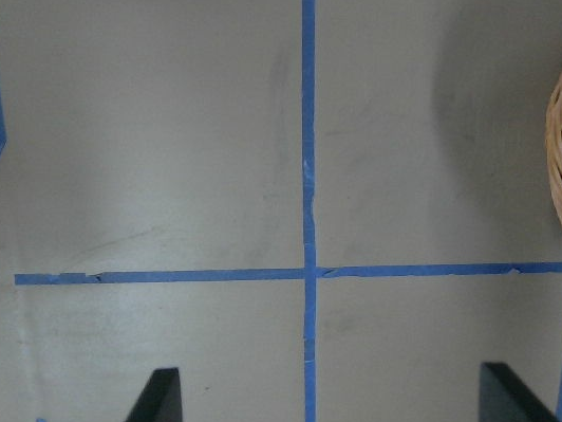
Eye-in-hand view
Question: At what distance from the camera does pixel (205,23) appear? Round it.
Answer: It's roughly 0.37 meters from the lens.

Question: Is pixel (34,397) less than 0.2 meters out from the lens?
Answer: No.

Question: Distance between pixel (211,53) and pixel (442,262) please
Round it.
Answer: It's about 0.26 meters.

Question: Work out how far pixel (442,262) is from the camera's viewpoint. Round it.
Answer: The camera is 0.42 meters from pixel (442,262).

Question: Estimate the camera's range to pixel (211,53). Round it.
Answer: Pixel (211,53) sits about 0.37 meters away.

